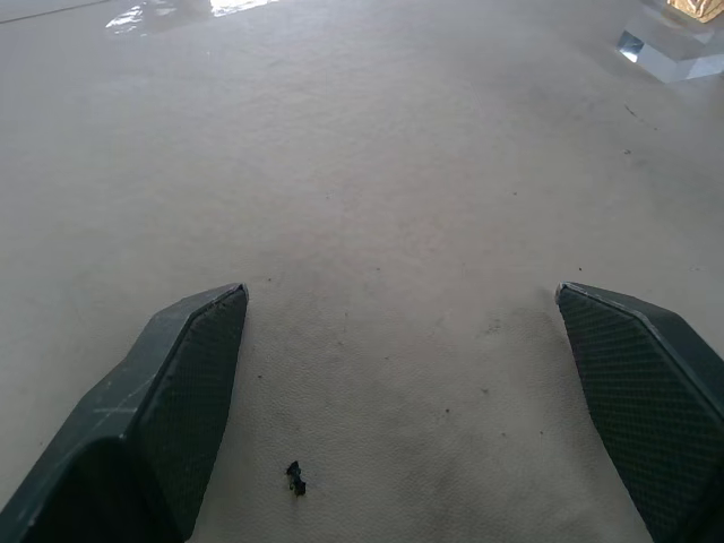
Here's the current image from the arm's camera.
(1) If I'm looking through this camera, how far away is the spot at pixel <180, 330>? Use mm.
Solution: 73 millimetres
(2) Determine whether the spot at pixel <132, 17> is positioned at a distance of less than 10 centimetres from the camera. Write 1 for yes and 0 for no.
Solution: 0
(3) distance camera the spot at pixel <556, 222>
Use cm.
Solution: 12.3 centimetres
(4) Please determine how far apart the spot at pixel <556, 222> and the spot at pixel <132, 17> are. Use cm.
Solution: 18.5 centimetres
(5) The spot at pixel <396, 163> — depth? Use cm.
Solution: 13.4 centimetres
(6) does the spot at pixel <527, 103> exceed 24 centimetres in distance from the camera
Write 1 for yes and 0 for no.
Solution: 0
